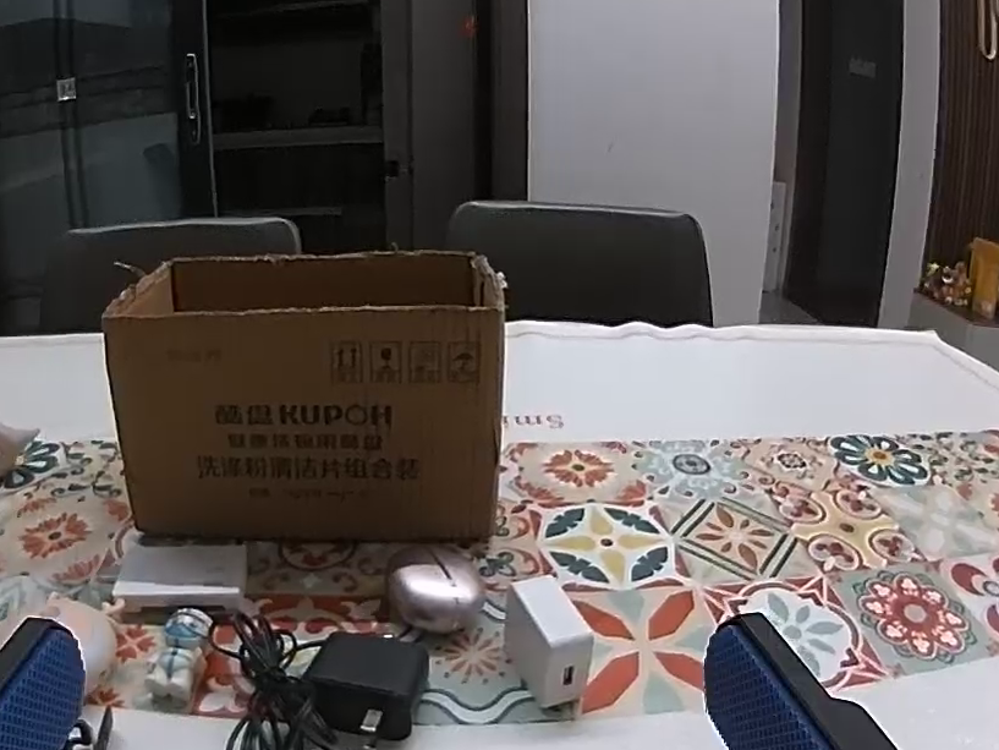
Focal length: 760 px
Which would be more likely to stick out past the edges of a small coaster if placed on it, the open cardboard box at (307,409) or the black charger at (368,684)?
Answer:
the open cardboard box
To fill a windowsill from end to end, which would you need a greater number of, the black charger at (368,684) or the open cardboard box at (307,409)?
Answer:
the black charger
